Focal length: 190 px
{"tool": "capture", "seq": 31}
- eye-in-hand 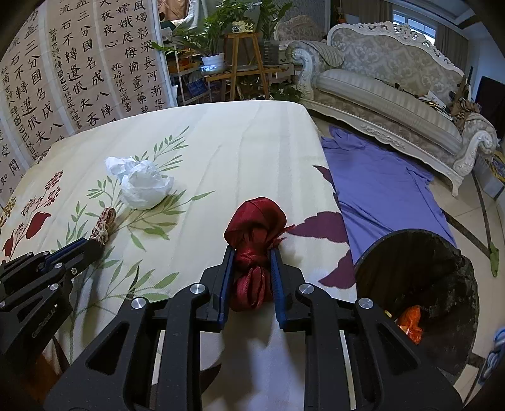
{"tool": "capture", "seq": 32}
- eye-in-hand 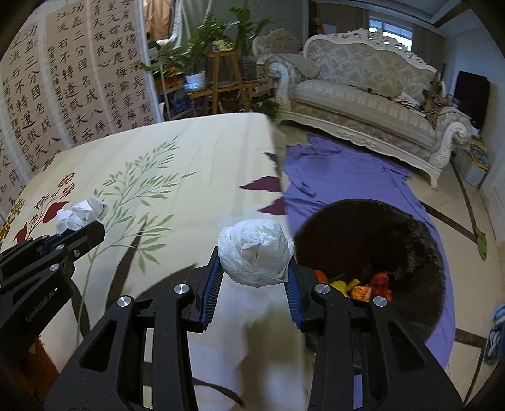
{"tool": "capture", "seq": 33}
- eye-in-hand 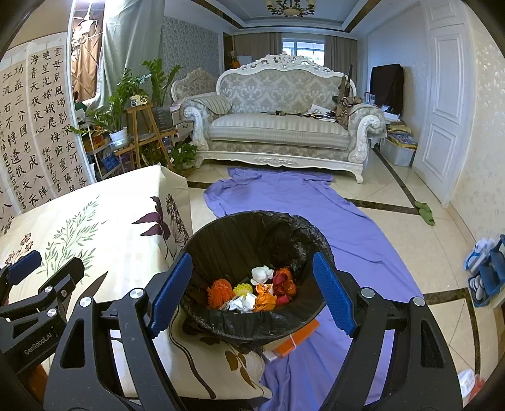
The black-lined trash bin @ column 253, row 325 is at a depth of 9 inches.
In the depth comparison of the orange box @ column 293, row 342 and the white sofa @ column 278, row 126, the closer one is the orange box.
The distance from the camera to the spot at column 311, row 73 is 72 inches.
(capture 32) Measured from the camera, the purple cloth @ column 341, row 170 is 50 inches away.
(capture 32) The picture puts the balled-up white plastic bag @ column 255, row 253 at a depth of 4 inches.
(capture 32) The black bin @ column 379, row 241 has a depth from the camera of 12 inches.
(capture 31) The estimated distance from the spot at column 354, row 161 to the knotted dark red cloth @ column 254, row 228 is 51 inches.
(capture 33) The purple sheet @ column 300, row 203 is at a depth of 55 inches.
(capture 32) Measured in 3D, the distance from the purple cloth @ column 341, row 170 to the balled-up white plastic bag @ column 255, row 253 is 53 inches.
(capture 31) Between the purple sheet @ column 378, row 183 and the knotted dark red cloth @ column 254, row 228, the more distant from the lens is the purple sheet.
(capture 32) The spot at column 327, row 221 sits 12 inches from the camera.
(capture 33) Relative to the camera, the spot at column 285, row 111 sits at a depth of 78 inches.
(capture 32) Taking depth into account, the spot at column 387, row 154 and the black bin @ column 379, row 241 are 55 inches apart.
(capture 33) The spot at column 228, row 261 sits 17 inches from the camera.
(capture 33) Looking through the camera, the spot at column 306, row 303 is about 11 inches away.
